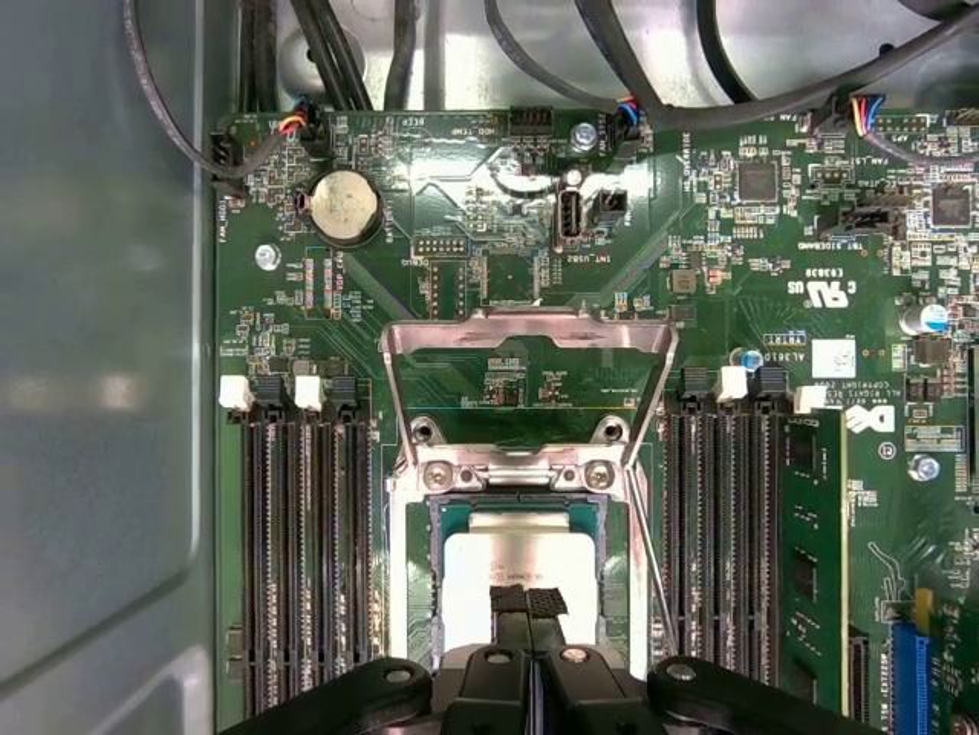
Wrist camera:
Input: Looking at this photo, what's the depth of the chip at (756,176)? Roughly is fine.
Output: Roughly 18 centimeters.
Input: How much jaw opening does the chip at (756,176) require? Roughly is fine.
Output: The chip at (756,176): about 1 centimeter.
